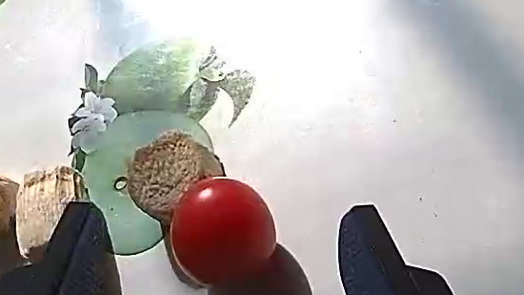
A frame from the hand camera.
[request] To avoid crossing, the arm entering from the image's right edge should take which object, the beige chunk @ x=48, y=192 or the cherry tomato @ x=224, y=230?
[reply] the cherry tomato
[request] With x increasing toward the image's left edge, which of the cherry tomato @ x=224, y=230 or the beige chunk @ x=48, y=192 has the smaller x?
[reply] the cherry tomato
